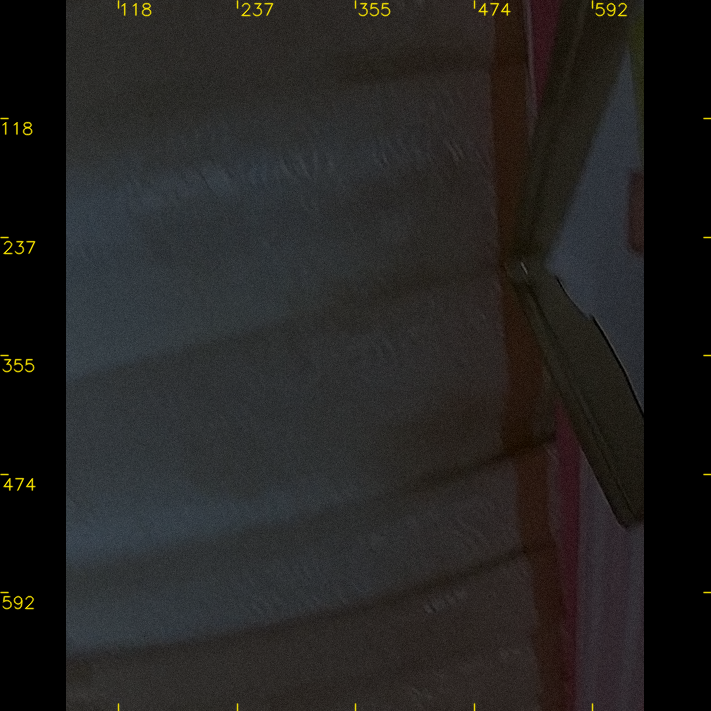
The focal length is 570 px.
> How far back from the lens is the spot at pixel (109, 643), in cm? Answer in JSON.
{"value_cm": 41.3}
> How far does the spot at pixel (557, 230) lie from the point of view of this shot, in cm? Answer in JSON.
{"value_cm": 35.0}
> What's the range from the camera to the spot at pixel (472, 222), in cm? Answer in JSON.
{"value_cm": 42.2}
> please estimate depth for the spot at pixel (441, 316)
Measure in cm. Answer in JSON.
{"value_cm": 41.7}
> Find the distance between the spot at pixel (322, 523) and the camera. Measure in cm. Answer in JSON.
{"value_cm": 45.1}
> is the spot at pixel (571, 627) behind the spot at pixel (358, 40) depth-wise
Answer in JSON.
{"value": true}
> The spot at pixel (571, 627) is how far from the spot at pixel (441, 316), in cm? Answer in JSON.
{"value_cm": 32.0}
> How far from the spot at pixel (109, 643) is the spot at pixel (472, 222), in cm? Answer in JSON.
{"value_cm": 46.2}
